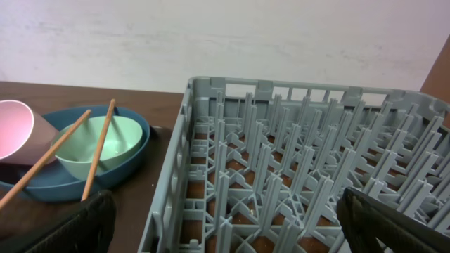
If you had to point to where the mint green bowl at pixel (74,155) isn't, would you point right or left of centre?
=> Right
Nudging the wooden chopstick at pixel (21,185) sideways with fingers on its left side in the camera's view: away from the gripper or toward the gripper?
=> Toward the gripper
